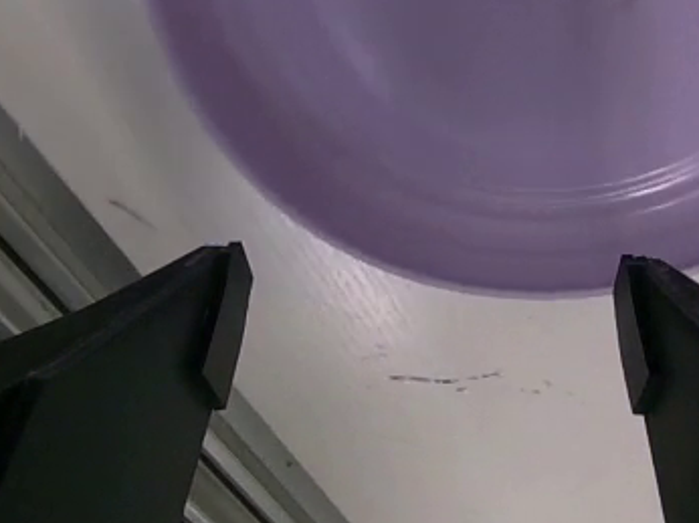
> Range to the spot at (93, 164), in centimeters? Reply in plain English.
Relative to the camera, the spot at (93, 164) sits at a depth of 24 cm.
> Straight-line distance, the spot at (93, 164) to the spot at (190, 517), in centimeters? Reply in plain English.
Between the spot at (93, 164) and the spot at (190, 517), the distance is 17 cm.
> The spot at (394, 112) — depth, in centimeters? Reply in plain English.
The depth of the spot at (394, 112) is 21 cm.
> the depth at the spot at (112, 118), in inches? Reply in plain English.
From where the picture was taken, the spot at (112, 118) is about 9 in away.
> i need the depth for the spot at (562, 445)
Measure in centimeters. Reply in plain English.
The z-distance from the camera to the spot at (562, 445) is 32 cm.
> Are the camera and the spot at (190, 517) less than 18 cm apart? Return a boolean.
False
